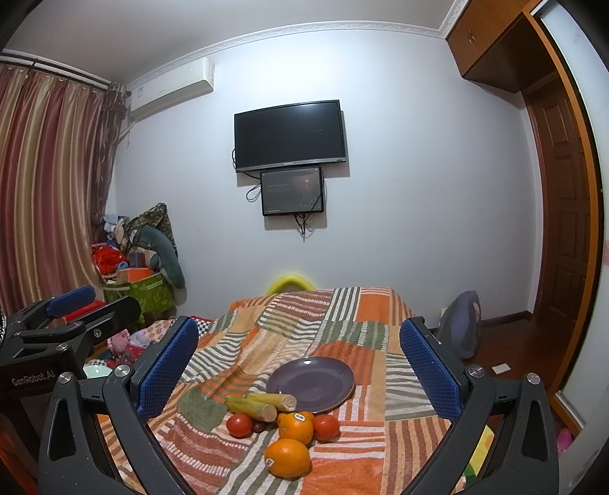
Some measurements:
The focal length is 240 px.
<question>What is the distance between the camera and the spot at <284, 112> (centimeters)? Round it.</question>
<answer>139</answer>
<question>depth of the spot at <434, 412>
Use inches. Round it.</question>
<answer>13</answer>
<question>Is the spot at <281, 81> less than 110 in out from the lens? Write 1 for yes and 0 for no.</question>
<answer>1</answer>
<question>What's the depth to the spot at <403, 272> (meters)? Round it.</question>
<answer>1.52</answer>
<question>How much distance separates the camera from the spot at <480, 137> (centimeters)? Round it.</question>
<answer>130</answer>
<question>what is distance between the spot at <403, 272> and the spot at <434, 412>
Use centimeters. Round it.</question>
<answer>128</answer>
